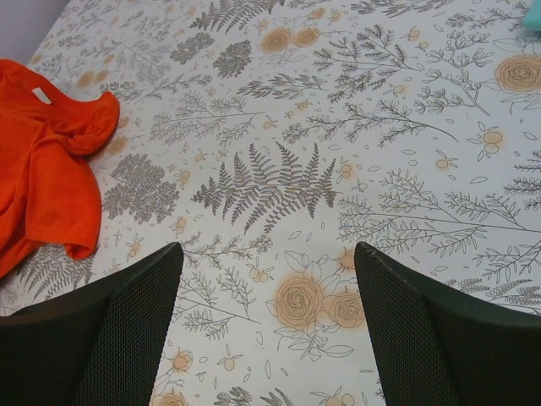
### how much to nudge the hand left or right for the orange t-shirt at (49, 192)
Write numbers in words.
Left: twenty-seven centimetres

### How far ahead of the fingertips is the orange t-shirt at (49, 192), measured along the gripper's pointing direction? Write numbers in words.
Nineteen centimetres

